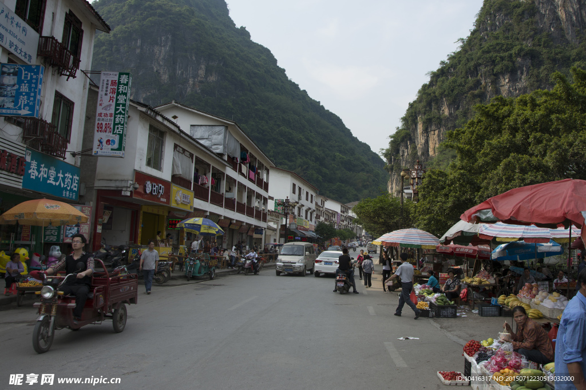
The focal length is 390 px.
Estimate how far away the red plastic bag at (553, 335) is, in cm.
482.0
